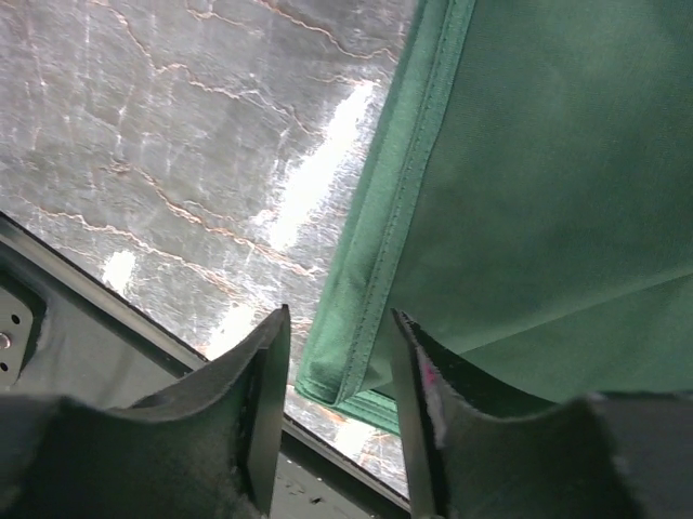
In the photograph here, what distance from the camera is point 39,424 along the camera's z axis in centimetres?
3.3

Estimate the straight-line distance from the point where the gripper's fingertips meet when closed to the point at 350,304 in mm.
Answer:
36

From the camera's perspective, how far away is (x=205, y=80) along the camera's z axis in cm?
17.1

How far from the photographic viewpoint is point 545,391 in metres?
0.173

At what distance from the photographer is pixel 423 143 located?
0.155 metres

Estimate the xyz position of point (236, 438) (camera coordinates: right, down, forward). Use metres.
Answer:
(-0.019, 0.031, 0.073)

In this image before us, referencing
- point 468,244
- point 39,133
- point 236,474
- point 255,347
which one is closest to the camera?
point 236,474

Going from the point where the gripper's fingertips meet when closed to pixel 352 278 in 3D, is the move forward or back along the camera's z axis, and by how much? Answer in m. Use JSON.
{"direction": "forward", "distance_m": 0.032}

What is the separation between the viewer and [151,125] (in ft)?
0.606

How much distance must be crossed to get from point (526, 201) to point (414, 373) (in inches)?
3.54

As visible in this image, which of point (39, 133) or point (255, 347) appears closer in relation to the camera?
point (255, 347)

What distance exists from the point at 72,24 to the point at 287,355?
170 mm

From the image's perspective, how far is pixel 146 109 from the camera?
0.599ft

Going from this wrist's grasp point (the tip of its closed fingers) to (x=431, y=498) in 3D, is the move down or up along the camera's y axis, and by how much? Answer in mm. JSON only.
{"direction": "down", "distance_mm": 24}

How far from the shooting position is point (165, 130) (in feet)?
0.602

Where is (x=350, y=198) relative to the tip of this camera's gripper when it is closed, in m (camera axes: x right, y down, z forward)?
(0.004, -0.046, 0.021)

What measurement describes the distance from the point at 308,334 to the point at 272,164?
0.256 ft

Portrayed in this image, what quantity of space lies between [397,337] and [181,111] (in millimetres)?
132

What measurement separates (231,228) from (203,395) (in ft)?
0.398

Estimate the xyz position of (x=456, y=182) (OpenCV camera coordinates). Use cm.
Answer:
(4.1, -2.9, 15.7)

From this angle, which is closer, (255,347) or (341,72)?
(255,347)

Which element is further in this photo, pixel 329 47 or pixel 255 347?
pixel 329 47

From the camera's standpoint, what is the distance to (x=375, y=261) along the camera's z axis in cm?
17.6

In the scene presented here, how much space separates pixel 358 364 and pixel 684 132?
0.146 meters

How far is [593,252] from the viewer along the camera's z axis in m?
0.151

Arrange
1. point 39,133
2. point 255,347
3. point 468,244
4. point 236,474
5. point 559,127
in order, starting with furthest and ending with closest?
1. point 39,133
2. point 468,244
3. point 559,127
4. point 255,347
5. point 236,474

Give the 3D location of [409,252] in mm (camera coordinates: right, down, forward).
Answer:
(26, -3, 170)
